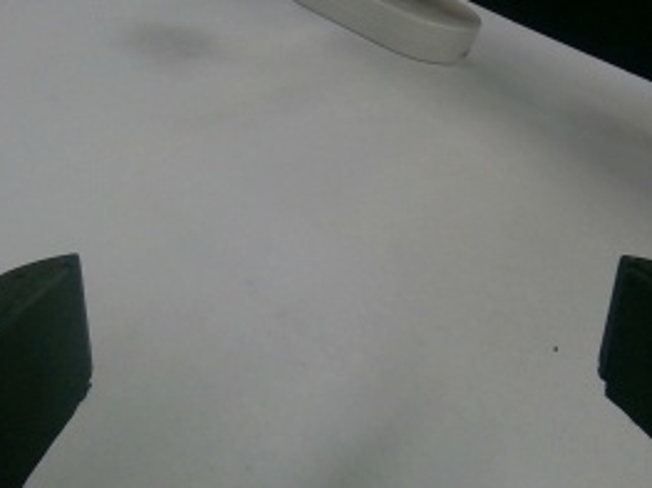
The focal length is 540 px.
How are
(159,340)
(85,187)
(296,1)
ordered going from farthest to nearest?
(296,1) > (85,187) > (159,340)

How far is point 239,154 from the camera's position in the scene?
27.5 cm

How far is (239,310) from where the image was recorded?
20.1 cm

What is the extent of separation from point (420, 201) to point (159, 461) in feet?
0.610

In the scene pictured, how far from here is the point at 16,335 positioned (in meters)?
0.068

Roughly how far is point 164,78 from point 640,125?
0.379 meters

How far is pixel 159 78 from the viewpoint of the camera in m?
0.310

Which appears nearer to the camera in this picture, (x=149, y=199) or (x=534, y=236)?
(x=149, y=199)

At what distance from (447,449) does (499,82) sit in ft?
1.116

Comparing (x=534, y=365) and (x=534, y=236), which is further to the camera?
(x=534, y=236)

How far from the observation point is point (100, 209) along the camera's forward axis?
220mm

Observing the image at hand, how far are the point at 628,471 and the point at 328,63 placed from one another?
30.3 cm

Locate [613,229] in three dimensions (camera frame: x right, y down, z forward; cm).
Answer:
(16.5, -0.9, 31.8)

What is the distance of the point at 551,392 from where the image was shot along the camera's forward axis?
0.699 ft

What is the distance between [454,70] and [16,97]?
12.61 inches

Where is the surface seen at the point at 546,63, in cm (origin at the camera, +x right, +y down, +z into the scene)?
(20.3, -16.8, 50.6)

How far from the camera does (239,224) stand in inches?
9.29

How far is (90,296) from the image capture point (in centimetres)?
18.8

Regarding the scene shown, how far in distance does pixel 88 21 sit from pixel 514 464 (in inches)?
13.52

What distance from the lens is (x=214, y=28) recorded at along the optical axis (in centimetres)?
37.8

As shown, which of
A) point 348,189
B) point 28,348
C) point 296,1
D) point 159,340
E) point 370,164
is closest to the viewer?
point 28,348

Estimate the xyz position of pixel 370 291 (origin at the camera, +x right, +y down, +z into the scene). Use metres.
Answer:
(0.018, 0.020, 0.228)

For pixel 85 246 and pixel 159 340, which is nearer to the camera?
pixel 159 340
